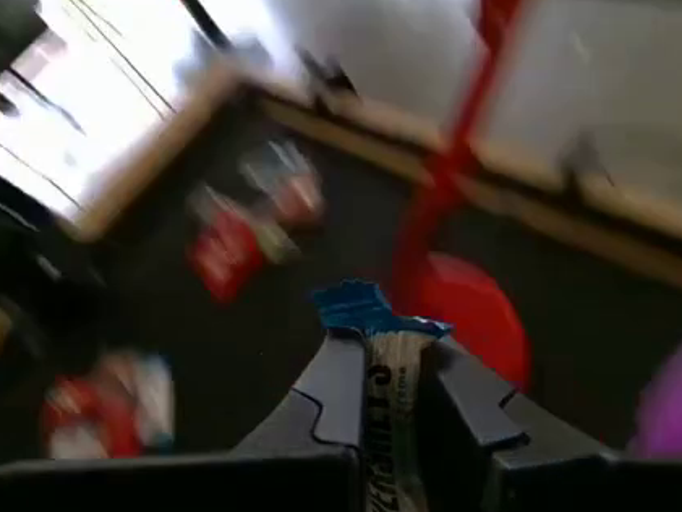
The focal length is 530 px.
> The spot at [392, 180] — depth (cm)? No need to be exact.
Roughly 56 centimetres
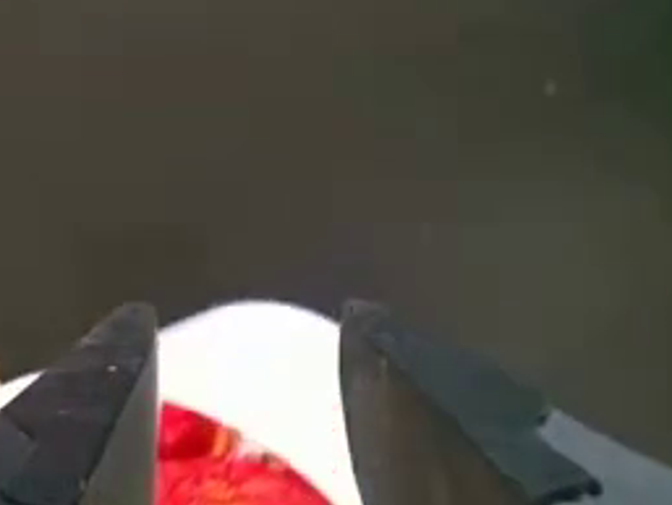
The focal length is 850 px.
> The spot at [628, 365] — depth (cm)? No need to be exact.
Roughly 29 centimetres
